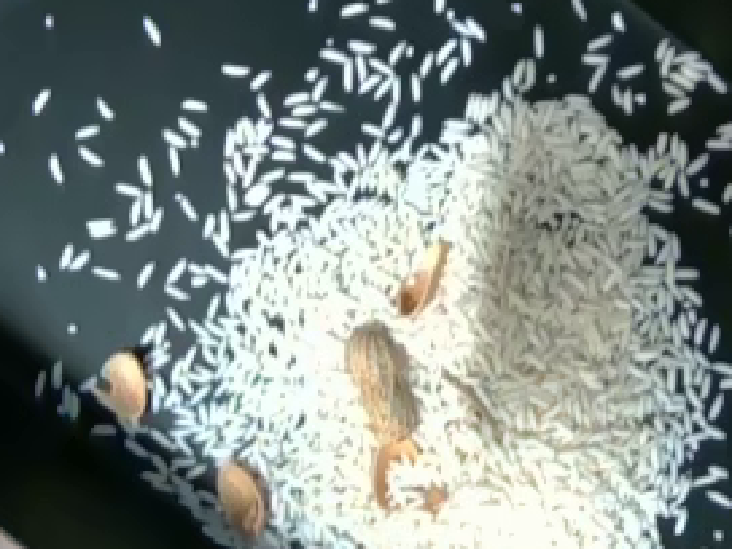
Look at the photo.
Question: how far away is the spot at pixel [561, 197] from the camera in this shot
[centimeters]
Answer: 20.8 cm

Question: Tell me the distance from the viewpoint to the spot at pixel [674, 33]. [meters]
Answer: 0.204 m

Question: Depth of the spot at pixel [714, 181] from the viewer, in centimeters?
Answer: 20.4 cm

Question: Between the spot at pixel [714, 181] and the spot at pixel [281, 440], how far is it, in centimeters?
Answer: 12.2 cm

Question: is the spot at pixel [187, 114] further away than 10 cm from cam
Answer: yes

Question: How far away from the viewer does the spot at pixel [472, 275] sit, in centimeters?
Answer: 20.8 cm

